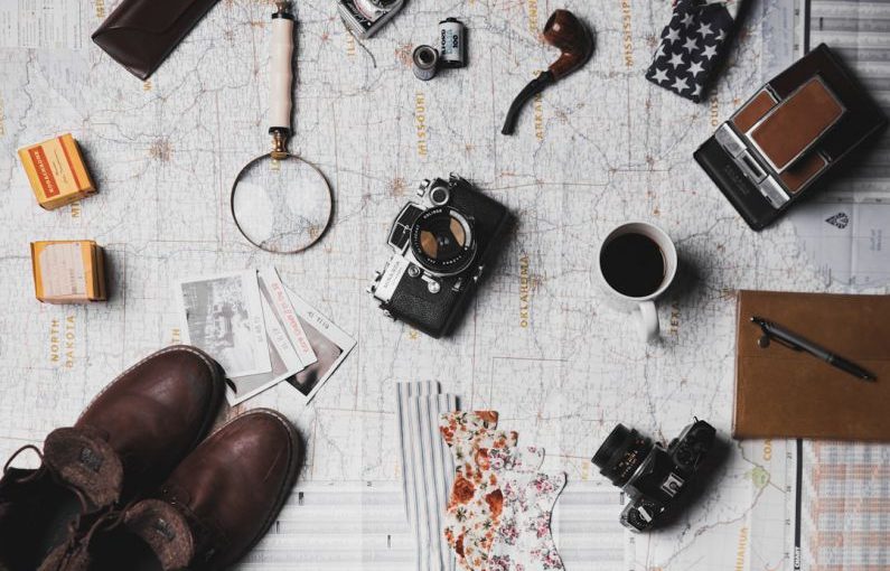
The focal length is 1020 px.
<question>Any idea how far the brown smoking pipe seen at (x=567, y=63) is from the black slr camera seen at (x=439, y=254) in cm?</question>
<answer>23.6</answer>
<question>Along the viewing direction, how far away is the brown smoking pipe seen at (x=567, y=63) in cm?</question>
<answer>101.9</answer>
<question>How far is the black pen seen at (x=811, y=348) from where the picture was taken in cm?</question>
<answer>99.4</answer>
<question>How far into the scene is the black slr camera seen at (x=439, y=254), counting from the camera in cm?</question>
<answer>97.1</answer>
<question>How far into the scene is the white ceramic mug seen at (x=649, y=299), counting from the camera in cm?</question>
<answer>94.7</answer>
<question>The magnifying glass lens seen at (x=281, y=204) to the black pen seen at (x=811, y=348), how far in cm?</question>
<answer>54.5</answer>
